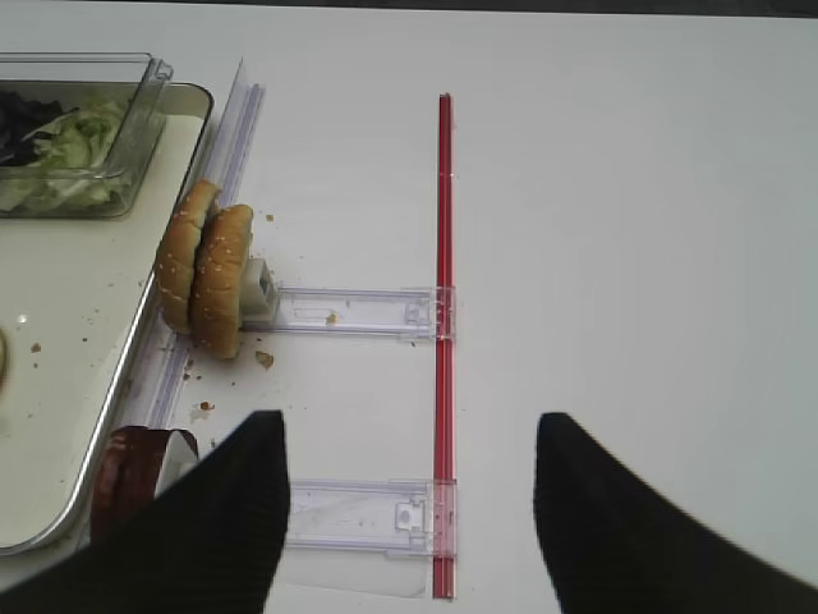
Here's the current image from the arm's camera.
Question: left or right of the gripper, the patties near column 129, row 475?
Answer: Left.

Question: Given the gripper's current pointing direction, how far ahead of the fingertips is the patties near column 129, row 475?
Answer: 14 cm.

